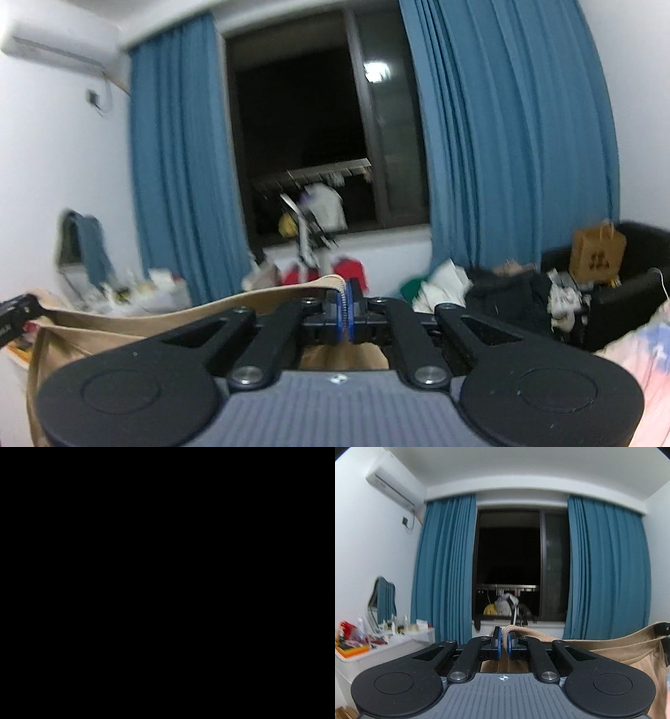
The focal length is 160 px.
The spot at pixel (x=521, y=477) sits 1.48 m from the camera.
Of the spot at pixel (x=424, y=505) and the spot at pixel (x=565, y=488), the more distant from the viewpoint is the spot at pixel (x=424, y=505).
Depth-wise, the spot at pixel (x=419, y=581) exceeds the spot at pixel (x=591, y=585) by 0.27 m.
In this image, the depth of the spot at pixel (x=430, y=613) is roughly 1.72 m.
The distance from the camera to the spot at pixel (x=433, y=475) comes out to 1.39 m.
